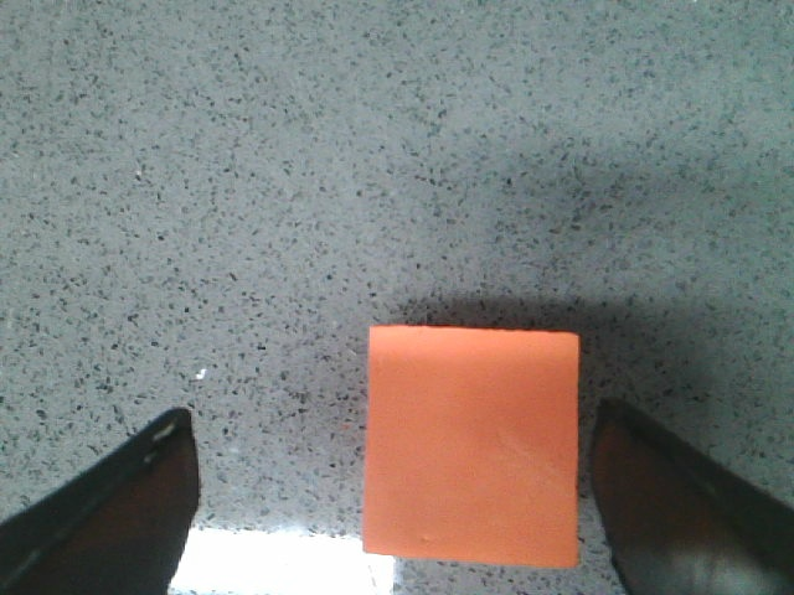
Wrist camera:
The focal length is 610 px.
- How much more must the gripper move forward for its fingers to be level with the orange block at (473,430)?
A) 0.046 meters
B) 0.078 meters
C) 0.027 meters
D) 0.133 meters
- A)
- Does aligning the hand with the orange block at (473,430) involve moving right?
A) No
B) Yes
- B)
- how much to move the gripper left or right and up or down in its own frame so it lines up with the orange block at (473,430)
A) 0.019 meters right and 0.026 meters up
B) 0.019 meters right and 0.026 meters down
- B)
